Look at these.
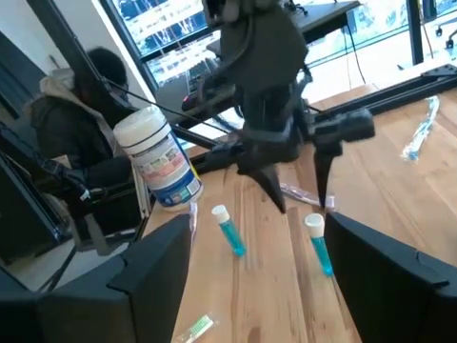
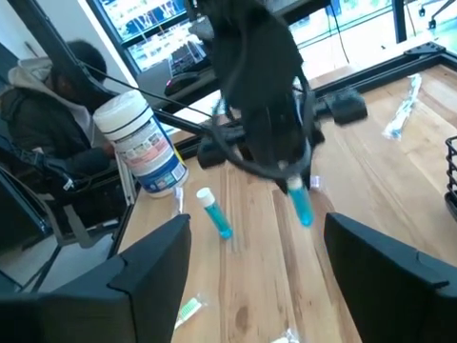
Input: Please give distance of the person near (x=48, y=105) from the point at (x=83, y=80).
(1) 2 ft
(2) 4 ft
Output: (1) 2 ft
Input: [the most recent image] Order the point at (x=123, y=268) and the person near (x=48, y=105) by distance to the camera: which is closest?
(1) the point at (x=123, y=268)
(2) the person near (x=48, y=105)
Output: (1) the point at (x=123, y=268)
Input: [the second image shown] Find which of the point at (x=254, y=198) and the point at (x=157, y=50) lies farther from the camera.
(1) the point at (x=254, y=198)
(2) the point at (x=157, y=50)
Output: (2) the point at (x=157, y=50)
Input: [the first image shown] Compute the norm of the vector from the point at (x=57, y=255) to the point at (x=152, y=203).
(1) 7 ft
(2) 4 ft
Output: (1) 7 ft
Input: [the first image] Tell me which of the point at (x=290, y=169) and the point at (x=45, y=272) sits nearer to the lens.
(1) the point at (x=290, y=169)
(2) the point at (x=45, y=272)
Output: (1) the point at (x=290, y=169)
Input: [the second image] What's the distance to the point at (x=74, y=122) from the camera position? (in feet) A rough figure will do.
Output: 4 ft.
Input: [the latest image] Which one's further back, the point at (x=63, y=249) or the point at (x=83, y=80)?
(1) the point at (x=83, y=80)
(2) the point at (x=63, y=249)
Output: (2) the point at (x=63, y=249)
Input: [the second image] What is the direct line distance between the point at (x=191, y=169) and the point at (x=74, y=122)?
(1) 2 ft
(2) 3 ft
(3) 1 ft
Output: (2) 3 ft
